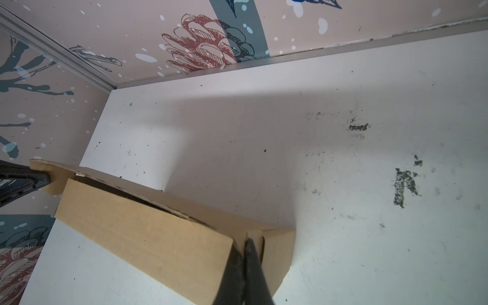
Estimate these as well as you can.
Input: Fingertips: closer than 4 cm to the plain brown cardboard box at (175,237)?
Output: no
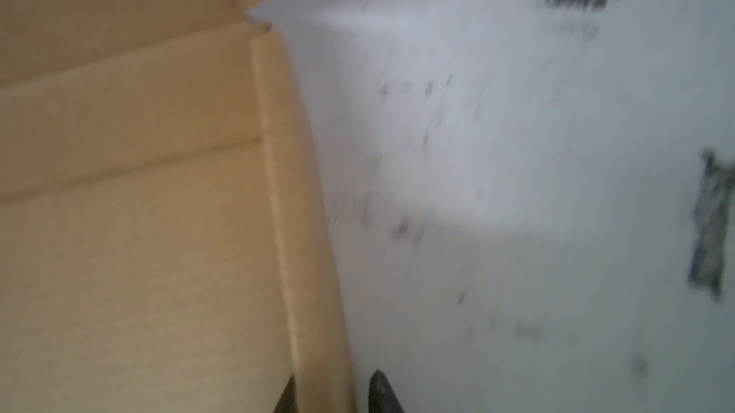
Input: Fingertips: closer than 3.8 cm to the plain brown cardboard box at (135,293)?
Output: no
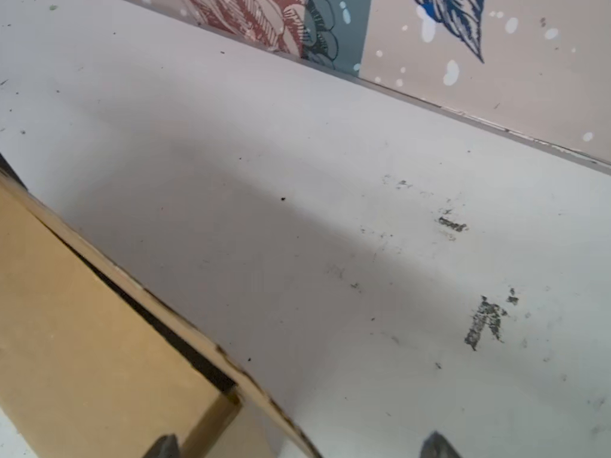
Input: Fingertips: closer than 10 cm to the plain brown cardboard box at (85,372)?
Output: yes
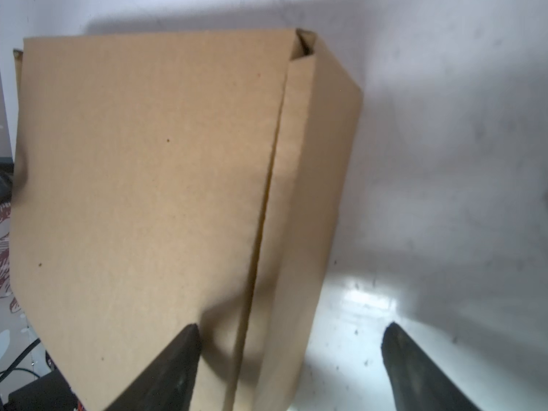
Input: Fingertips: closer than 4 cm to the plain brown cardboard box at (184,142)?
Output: no
